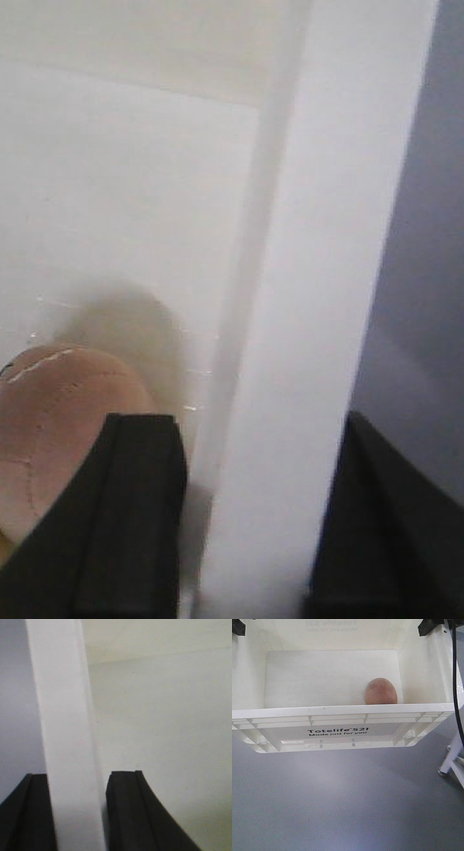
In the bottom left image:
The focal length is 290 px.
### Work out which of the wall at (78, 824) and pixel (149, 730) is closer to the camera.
The wall at (78, 824) is closer to the camera.

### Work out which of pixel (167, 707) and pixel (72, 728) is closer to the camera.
Pixel (72, 728) is closer to the camera.

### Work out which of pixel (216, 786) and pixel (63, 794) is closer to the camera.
Pixel (63, 794) is closer to the camera.

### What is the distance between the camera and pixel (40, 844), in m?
Looks like 0.08 meters.

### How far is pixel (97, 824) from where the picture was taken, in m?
It's roughly 0.09 meters from the lens.

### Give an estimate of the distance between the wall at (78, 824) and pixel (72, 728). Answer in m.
Looks like 0.03 meters.

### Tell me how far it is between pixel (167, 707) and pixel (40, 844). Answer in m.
Looks like 0.26 meters.

